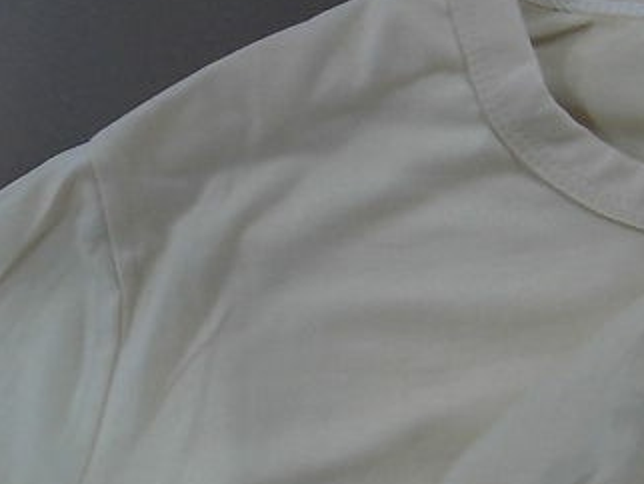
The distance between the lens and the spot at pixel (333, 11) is 0.280 m.
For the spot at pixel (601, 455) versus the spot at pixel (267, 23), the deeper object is the spot at pixel (267, 23).
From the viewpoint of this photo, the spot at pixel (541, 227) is 0.260 m away.
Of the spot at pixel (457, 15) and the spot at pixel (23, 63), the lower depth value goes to the spot at pixel (457, 15).
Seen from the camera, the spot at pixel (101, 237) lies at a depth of 0.286 m.
